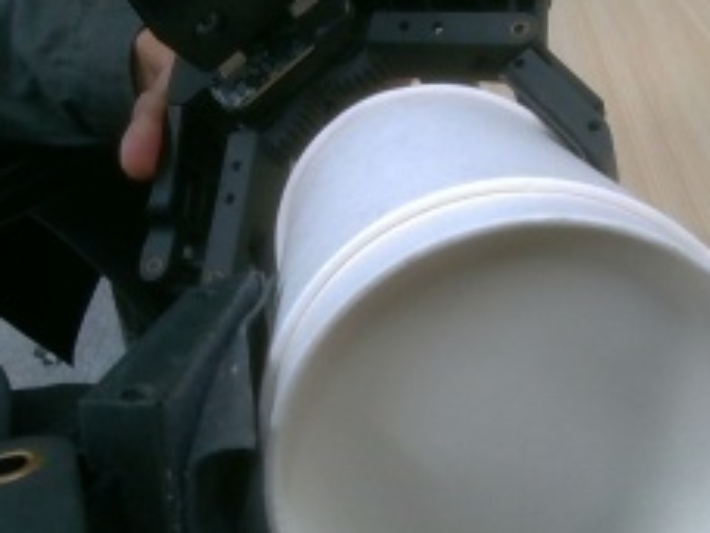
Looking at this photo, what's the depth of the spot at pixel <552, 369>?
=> around 7.5 cm
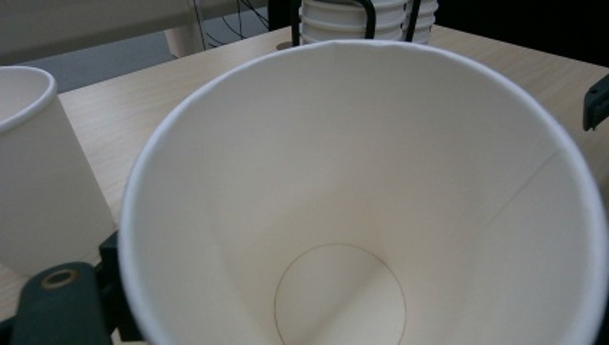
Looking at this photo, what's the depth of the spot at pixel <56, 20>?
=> around 115.2 cm
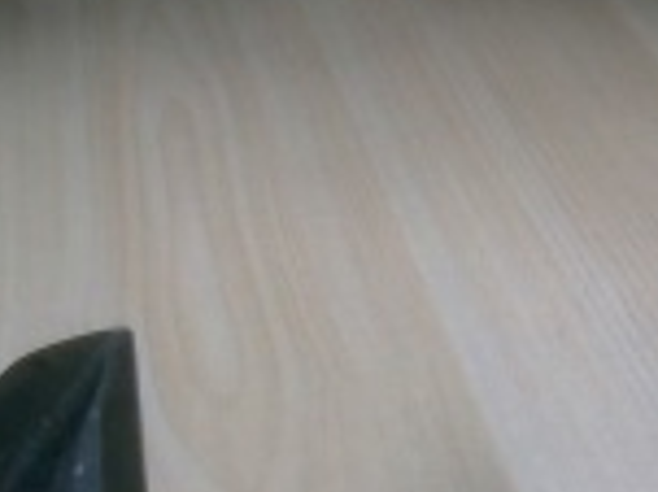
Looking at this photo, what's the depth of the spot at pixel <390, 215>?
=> around 21.7 cm
